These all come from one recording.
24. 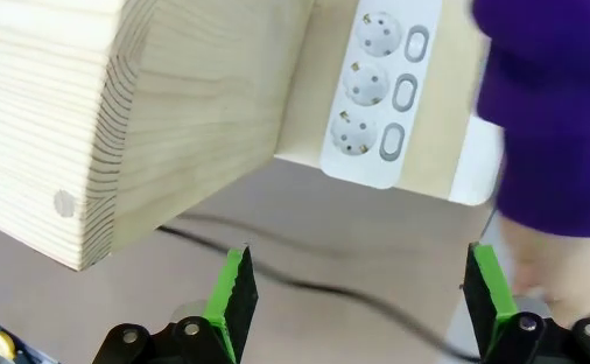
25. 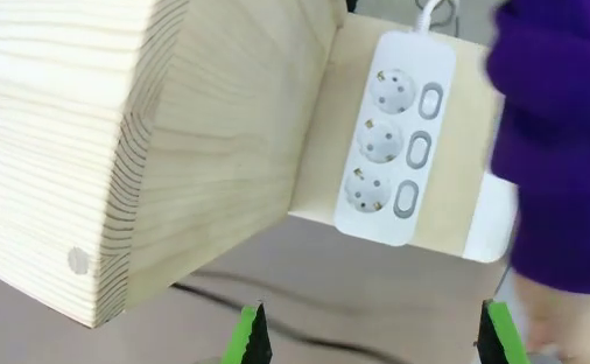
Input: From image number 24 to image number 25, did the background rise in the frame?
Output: no
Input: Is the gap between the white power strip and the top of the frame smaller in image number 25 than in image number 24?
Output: no
